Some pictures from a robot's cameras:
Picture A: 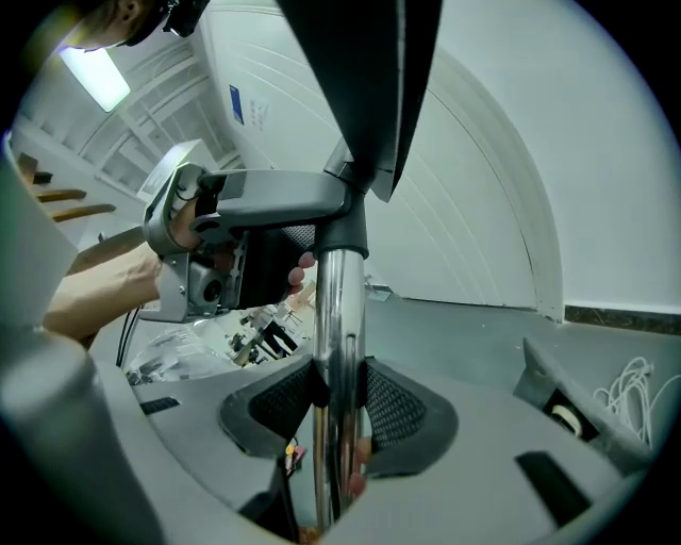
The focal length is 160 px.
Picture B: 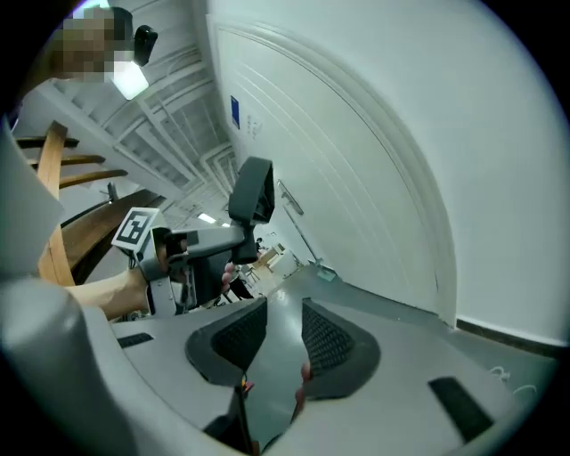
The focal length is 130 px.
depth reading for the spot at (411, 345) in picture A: 0.81 m
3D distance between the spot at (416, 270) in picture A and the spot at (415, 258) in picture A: 0.10 m
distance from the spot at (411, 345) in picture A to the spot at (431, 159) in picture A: 0.86 m
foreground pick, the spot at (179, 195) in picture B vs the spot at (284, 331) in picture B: The spot at (284, 331) in picture B
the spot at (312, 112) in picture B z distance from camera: 0.43 m
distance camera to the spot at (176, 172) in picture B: 1.81 m
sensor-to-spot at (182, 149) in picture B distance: 1.48 m
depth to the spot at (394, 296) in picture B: 0.67 m
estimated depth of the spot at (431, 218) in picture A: 0.52 m
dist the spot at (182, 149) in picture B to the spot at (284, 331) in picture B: 2.65 m
